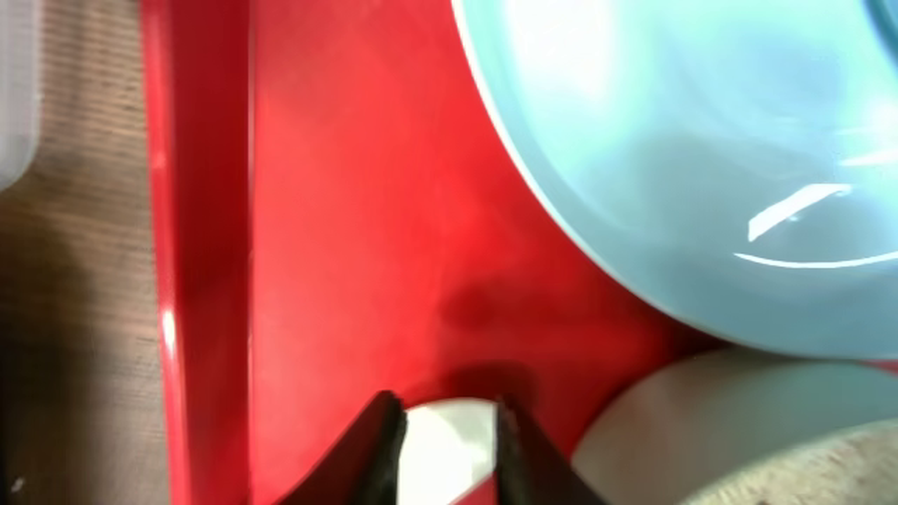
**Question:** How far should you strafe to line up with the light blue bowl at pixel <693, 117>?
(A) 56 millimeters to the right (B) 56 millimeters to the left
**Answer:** (A)

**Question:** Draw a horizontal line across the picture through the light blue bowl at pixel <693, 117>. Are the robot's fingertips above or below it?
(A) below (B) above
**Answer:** (A)

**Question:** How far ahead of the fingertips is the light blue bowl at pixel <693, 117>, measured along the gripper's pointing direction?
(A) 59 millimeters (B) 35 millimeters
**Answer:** (B)

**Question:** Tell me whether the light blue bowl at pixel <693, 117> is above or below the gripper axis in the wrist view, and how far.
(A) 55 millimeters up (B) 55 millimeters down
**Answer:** (A)

